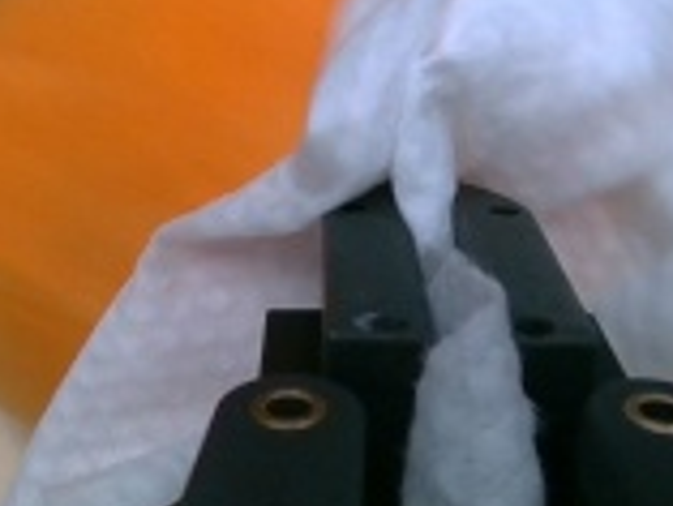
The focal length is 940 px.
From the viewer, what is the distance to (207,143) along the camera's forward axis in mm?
105

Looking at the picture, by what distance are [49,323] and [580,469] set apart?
0.069 meters

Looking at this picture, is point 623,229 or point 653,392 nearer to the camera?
point 653,392

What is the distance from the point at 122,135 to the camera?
0.107 meters

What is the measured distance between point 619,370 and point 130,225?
0.189 ft

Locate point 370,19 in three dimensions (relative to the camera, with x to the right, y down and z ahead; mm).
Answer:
(4, -26, 103)

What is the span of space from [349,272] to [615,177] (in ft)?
0.124

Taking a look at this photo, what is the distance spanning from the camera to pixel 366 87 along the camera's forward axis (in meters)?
0.097

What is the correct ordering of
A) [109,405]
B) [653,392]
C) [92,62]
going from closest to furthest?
[653,392] < [109,405] < [92,62]

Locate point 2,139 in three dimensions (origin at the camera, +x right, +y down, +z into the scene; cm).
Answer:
(-4.0, -1.4, 11.1)

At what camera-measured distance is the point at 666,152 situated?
10.2cm

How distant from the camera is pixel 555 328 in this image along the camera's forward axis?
79 mm

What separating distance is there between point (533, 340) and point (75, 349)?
60 millimetres

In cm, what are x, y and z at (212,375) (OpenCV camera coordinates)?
(-1.3, 1.3, 9.8)

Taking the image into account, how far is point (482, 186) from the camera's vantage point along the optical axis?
10.9 cm

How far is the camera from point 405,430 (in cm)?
7.7

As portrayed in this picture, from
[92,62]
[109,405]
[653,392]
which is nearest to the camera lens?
[653,392]

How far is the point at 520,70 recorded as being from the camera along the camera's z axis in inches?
3.82

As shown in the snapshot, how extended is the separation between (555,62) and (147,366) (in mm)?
53

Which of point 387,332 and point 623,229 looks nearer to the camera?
point 387,332

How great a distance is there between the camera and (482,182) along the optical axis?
0.109 meters
